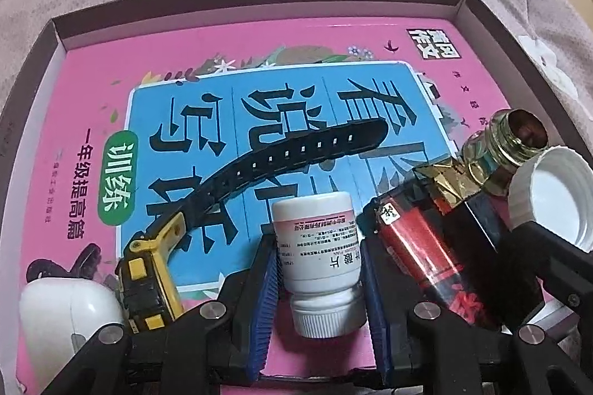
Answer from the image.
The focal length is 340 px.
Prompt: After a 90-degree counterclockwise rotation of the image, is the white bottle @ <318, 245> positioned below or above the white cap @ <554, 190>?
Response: Below

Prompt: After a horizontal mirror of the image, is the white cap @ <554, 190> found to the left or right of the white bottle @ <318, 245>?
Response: Left

